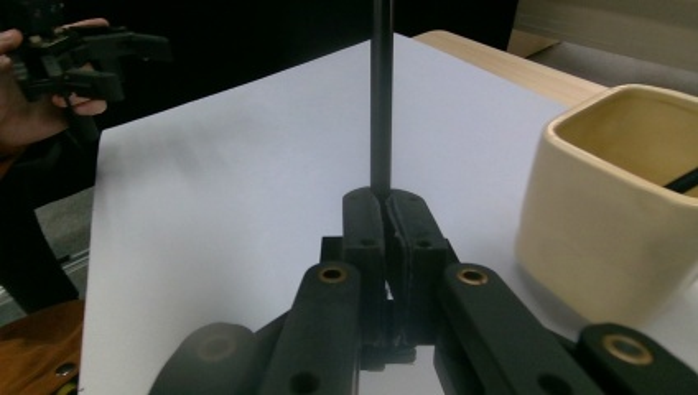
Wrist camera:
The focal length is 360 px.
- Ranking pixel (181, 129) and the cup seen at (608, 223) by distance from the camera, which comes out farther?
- Pixel (181, 129).
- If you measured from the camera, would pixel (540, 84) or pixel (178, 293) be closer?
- Pixel (178, 293).
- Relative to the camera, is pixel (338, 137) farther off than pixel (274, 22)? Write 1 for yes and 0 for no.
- 0
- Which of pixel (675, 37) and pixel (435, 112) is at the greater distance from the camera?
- Pixel (675, 37).
